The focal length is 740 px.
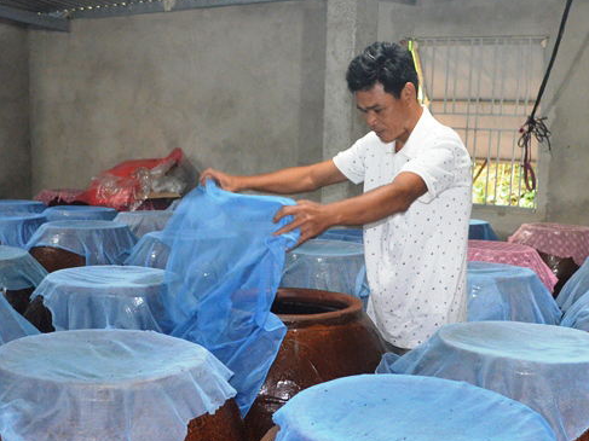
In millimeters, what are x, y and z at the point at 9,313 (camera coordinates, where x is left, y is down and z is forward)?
(986, 323, 2550)

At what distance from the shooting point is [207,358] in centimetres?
201

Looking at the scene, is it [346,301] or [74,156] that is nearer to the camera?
[346,301]

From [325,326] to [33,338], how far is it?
88 centimetres

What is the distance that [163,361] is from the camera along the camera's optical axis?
194cm

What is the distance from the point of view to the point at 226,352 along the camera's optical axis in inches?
92.3

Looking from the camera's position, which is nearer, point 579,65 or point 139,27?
point 579,65

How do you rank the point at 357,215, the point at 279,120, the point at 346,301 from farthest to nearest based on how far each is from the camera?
the point at 279,120, the point at 346,301, the point at 357,215

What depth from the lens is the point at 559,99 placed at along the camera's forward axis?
7.80 m

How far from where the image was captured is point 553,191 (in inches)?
312

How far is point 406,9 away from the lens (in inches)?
334

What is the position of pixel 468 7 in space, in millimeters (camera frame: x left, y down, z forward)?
(-1905, -2321, 8123)

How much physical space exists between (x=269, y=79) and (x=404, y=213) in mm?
7257

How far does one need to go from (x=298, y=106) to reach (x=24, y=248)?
5.21 metres

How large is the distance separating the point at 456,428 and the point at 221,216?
3.86ft

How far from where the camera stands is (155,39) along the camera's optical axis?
34.2 feet

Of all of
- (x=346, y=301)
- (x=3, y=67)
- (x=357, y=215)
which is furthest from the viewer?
(x=3, y=67)

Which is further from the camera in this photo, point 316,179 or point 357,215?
point 316,179

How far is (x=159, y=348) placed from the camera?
6.86ft

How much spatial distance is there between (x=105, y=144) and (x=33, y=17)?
204cm

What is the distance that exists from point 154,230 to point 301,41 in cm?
451

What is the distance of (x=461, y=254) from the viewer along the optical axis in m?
2.52

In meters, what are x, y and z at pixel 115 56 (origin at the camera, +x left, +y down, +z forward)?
(2.58, -2.37, 10.80)
